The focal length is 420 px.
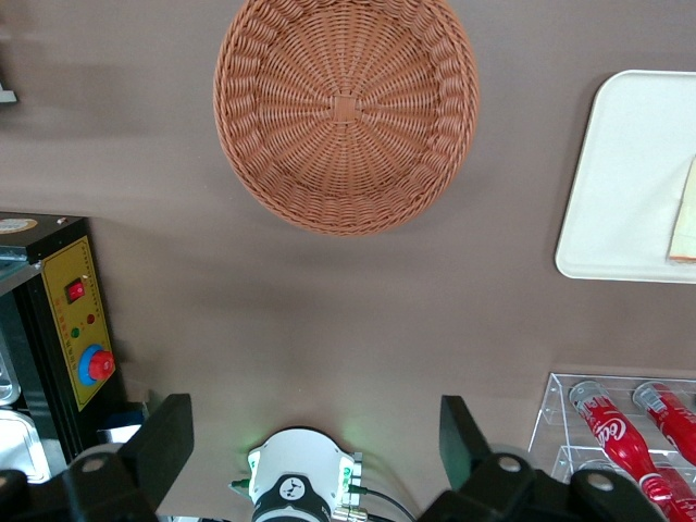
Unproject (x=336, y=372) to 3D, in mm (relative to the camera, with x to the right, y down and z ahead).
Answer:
(-23, 171, 681)

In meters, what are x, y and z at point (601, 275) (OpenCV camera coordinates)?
(0.354, 0.013, 0.592)

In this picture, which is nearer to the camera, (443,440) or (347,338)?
(443,440)

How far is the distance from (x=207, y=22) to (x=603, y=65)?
459 millimetres

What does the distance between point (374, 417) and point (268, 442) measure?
0.620 ft

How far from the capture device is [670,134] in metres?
0.512

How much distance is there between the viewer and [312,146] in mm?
525

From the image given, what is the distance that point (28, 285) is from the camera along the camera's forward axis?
19.03 inches

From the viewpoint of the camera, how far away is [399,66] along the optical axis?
483 millimetres

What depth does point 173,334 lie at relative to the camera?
661 mm

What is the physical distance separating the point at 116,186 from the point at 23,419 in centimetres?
34.7

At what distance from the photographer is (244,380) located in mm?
694

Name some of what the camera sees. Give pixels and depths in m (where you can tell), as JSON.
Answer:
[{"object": "sandwich", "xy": [685, 218]}, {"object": "tray", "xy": [625, 184], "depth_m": 0.539}, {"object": "black control box", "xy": [76, 314], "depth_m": 0.565}, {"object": "basket", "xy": [345, 109], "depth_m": 0.505}]

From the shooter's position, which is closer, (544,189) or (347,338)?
(544,189)

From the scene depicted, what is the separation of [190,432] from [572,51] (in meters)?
0.547

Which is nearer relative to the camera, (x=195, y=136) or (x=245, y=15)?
(x=245, y=15)

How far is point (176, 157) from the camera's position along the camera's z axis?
546 millimetres

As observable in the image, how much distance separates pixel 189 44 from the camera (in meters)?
0.490
